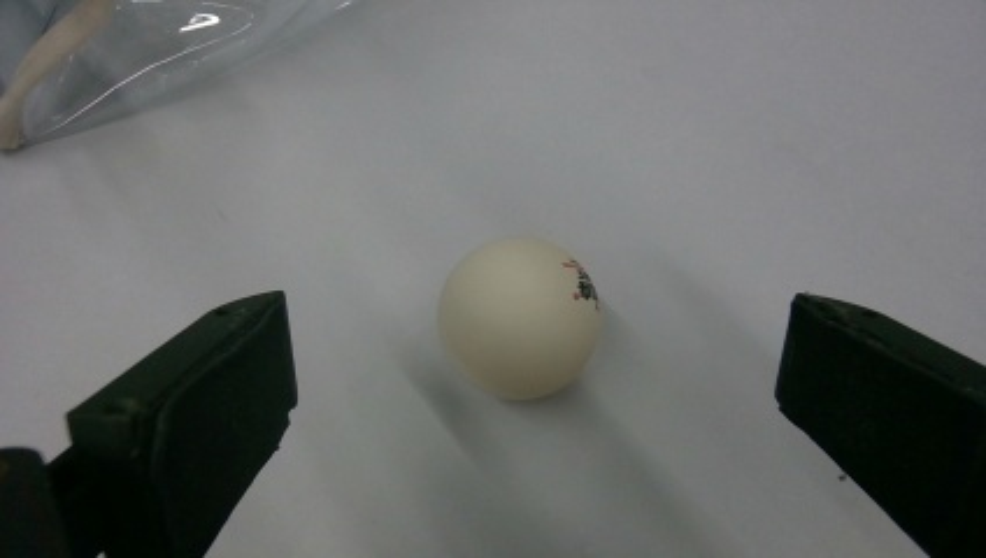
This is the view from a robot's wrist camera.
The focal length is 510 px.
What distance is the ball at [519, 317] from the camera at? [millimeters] 109 mm.
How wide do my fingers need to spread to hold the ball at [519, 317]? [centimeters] 4 cm.
